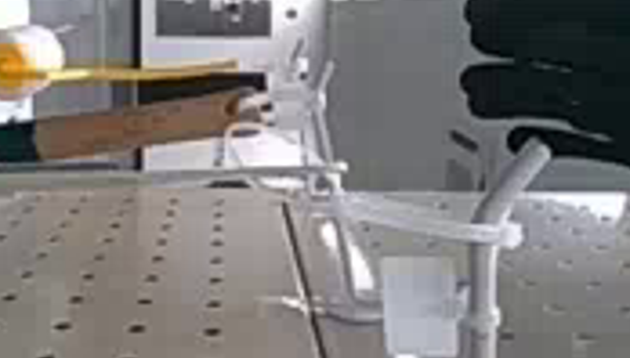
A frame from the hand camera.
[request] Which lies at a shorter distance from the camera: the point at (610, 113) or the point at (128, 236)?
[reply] the point at (610, 113)
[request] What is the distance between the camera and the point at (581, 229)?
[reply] approx. 46.3 centimetres
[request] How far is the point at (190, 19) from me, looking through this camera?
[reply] approx. 689.1 centimetres
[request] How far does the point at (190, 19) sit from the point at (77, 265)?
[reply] approx. 676.5 centimetres
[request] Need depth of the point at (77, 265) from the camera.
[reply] approx. 36.1 centimetres
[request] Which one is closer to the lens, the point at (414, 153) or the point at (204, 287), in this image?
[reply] the point at (204, 287)
